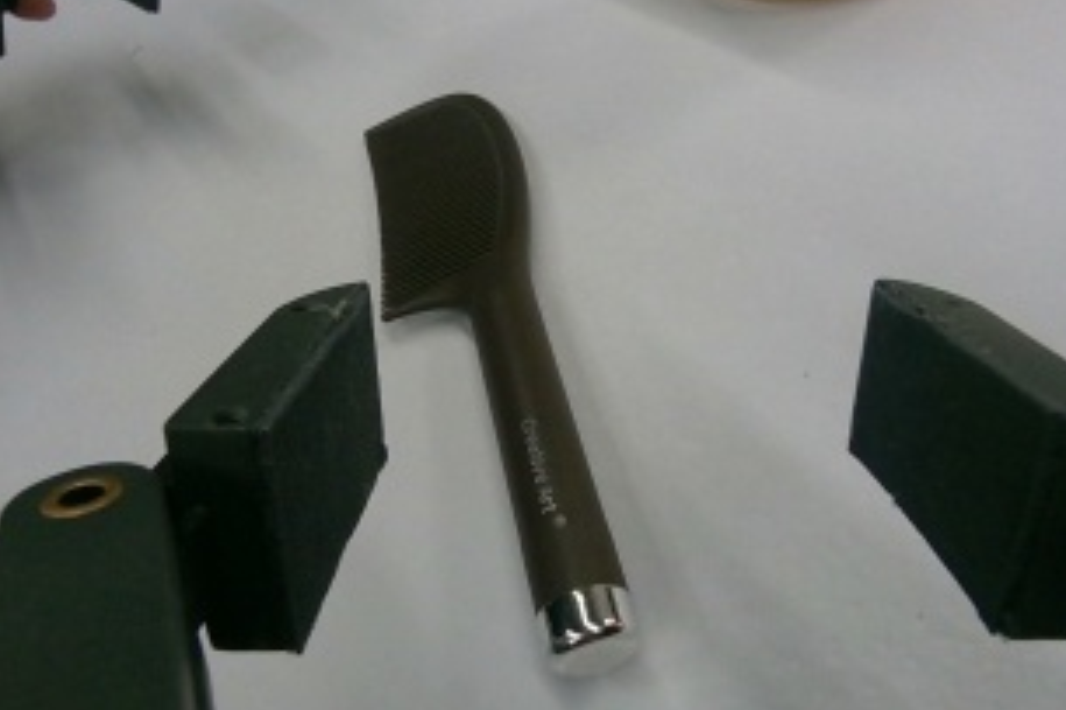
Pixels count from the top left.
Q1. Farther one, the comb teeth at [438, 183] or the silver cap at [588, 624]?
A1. The comb teeth.

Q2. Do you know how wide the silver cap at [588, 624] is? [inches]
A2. 0.6 in.

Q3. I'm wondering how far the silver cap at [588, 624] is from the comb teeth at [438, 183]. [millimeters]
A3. 160 mm.

